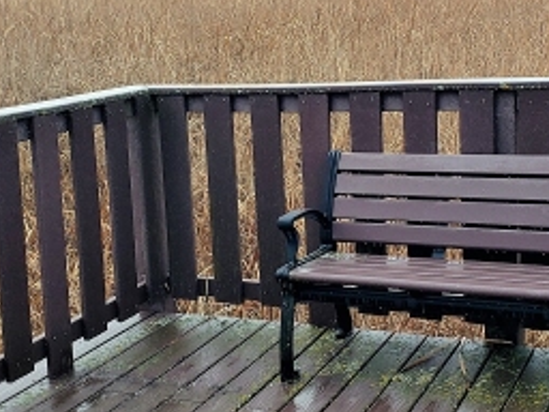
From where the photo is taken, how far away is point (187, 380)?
346cm

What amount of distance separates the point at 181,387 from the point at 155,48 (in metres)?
5.61

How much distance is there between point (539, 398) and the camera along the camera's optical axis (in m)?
3.12

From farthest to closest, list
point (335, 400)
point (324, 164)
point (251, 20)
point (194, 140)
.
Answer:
1. point (251, 20)
2. point (194, 140)
3. point (324, 164)
4. point (335, 400)

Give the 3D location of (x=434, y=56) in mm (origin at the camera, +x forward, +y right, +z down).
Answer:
(7948, 1235, -1153)

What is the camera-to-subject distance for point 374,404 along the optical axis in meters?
3.15

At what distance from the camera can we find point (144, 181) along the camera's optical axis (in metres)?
4.02

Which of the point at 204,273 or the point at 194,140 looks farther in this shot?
the point at 194,140

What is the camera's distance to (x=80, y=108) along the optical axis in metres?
3.62

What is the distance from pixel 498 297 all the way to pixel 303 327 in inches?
43.1

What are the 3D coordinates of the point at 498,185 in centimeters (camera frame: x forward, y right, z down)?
(341, 74, -7)

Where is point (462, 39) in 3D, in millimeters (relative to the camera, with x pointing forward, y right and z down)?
(8318, 1522, -1348)

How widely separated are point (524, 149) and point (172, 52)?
5.49 metres

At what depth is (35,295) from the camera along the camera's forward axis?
535 cm

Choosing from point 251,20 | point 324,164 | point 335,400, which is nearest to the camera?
point 335,400

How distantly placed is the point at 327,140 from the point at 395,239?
49 centimetres

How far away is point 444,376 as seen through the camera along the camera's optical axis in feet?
11.0

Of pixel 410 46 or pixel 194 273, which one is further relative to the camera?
pixel 410 46

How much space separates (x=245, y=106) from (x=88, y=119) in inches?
23.2

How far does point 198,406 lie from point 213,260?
0.92m

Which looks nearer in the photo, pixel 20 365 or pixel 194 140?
pixel 20 365

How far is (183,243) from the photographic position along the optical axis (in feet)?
13.5

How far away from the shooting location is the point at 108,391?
3413 mm
